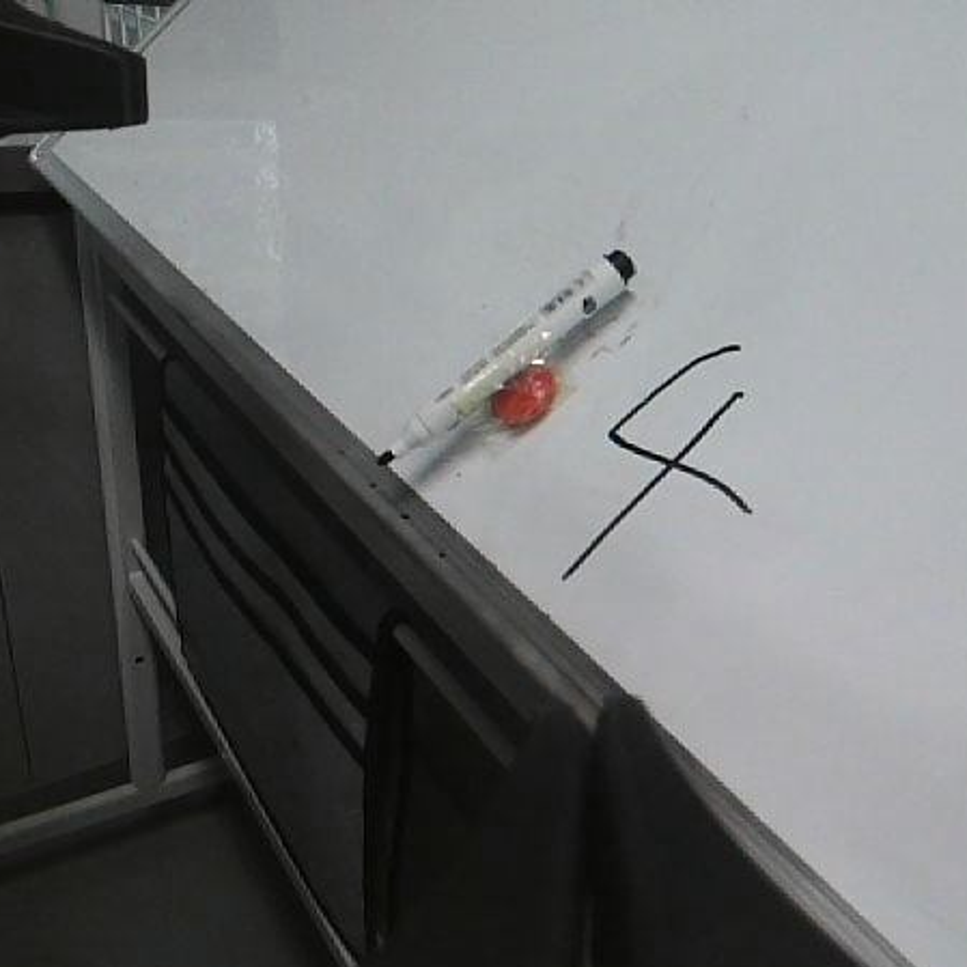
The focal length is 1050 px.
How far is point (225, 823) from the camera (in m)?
1.289
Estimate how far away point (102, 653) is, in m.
1.200
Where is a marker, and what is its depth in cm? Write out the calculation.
Location: (608, 278)
Endpoints: (378, 462), (630, 260)
Size in the image = √((630 - 378)² + (462 - 260)²) = 323 px
Physical size ≈ 13.0 cm
Distance from the camera = focal length · physical size / size in the image = 1050 · 13.0 / 323 = 42.3 cm
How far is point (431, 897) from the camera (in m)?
0.076
